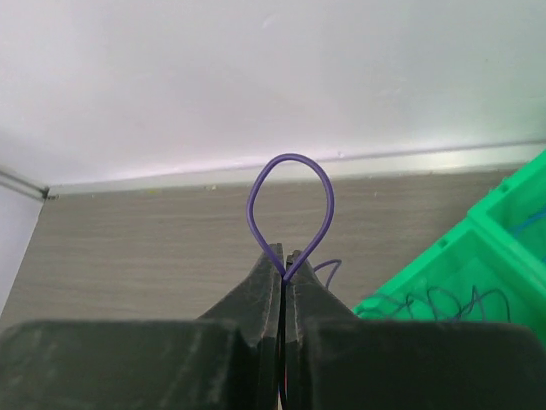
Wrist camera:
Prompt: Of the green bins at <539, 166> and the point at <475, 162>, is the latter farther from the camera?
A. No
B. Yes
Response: B

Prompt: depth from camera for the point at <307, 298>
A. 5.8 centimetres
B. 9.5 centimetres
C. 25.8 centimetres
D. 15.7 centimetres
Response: B

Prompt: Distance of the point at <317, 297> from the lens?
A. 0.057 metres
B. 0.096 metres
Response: B

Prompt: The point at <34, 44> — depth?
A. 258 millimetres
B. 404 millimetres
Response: B

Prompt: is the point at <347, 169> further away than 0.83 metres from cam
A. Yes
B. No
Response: B

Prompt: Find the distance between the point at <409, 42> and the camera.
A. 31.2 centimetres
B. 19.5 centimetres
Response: A

